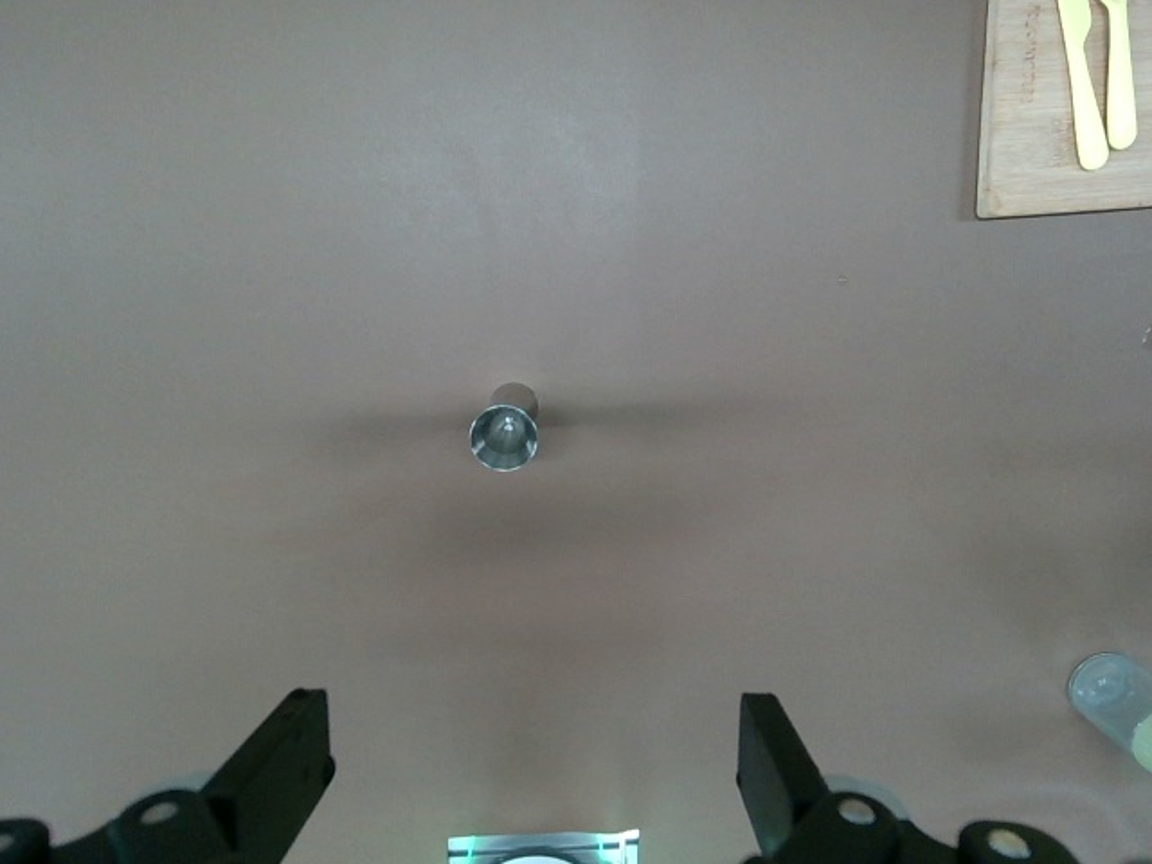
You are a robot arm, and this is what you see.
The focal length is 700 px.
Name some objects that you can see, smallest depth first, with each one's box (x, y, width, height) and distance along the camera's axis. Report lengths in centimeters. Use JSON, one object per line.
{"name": "small metal cup", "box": [470, 383, 68, 89], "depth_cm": 51.3}
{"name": "yellow knife", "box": [1102, 0, 36, 149], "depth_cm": 53.5}
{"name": "yellow knife", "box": [1057, 0, 52, 171], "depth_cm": 54.0}
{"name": "wooden cutting board", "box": [977, 0, 175, 218], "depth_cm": 54.5}
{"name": "clear plastic bottle", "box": [1067, 653, 85, 117], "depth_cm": 67.5}

